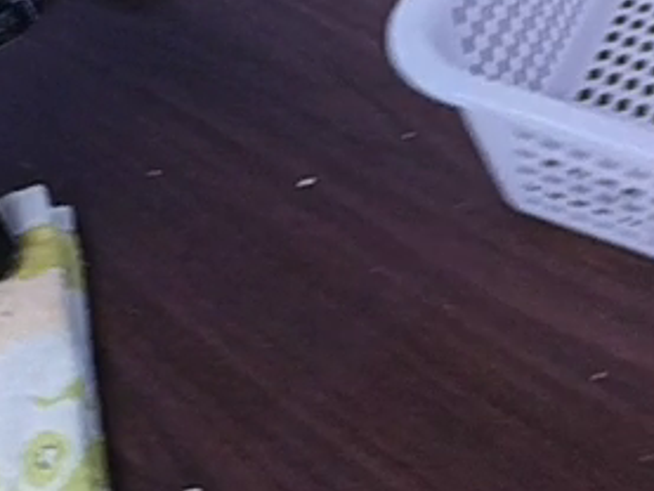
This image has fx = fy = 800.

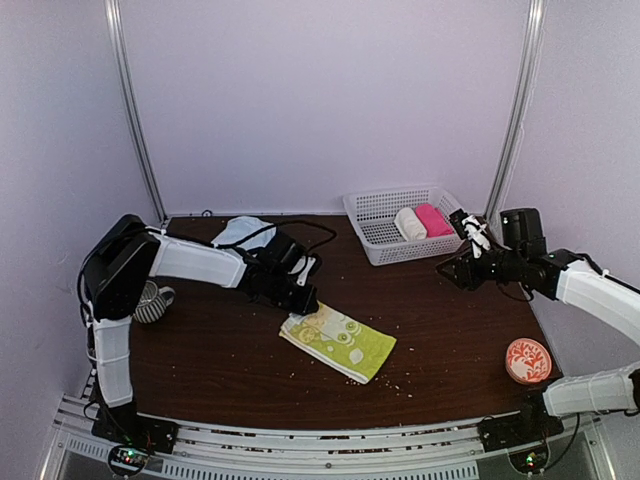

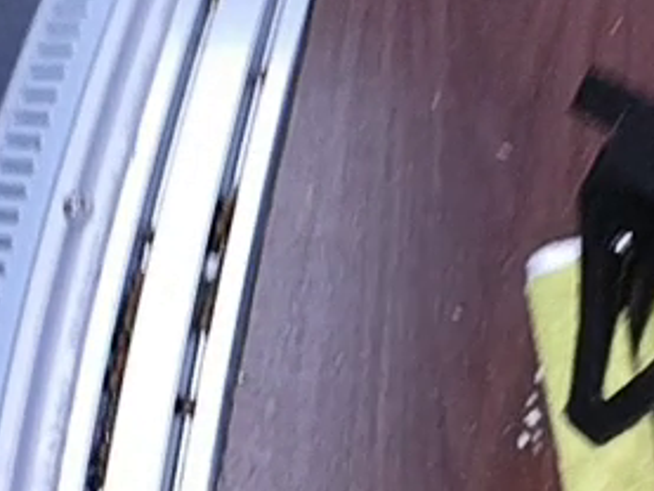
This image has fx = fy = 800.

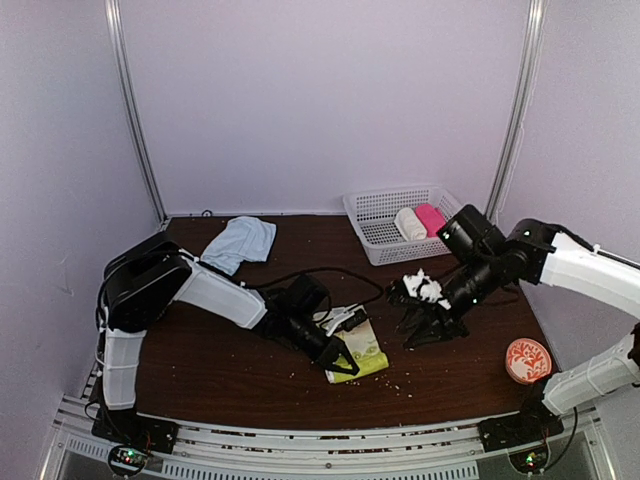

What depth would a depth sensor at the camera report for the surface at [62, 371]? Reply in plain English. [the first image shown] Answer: Depth: 32.3 cm.
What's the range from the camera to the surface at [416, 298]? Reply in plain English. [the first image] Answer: Roughly 32.5 cm from the viewpoint.
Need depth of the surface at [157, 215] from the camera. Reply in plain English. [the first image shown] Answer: It's roughly 37.6 cm from the lens.
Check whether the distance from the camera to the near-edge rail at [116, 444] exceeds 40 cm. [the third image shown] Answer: nope
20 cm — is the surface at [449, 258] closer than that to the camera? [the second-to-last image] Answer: nope
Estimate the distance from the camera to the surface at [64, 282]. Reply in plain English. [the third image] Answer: Maybe 29.7 cm.
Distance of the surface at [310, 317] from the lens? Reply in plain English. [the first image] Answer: Estimated at 32.9 cm.
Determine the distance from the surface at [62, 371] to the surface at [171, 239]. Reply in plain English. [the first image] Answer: Roughly 8.0 cm.
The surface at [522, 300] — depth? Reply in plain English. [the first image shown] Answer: 31.7 cm from the camera.
